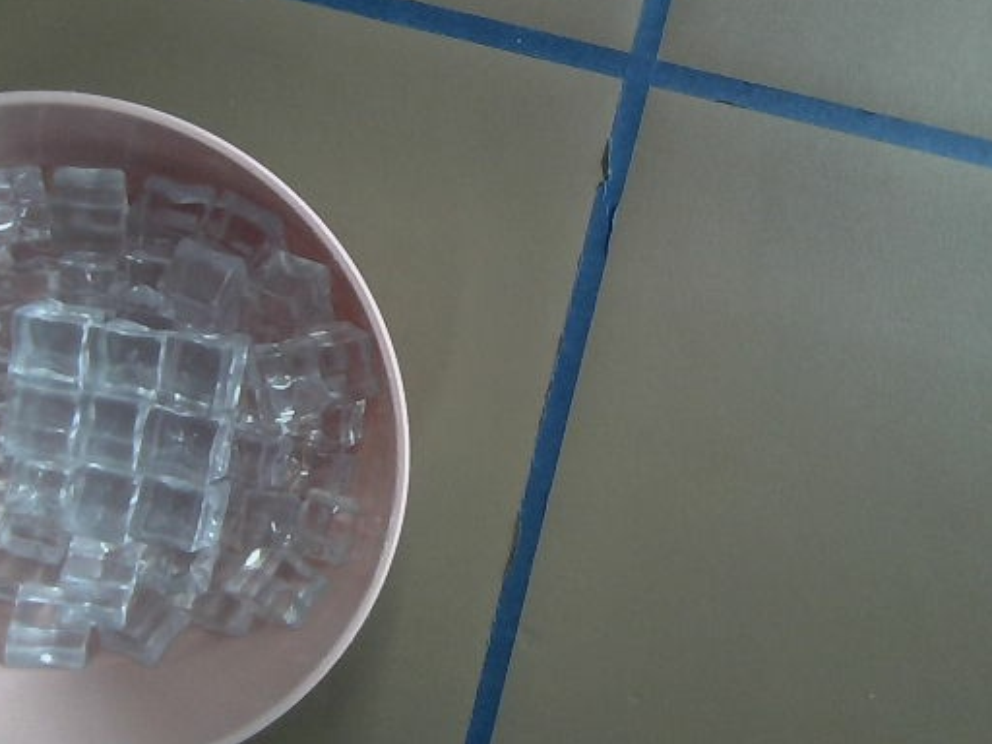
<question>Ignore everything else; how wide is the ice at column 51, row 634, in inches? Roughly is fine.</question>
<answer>About 1 in across.</answer>
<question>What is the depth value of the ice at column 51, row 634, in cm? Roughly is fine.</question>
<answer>It's about 30 cm away.</answer>
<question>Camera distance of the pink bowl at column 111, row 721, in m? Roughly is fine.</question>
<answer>It's roughly 0.29 m from the lens.</answer>
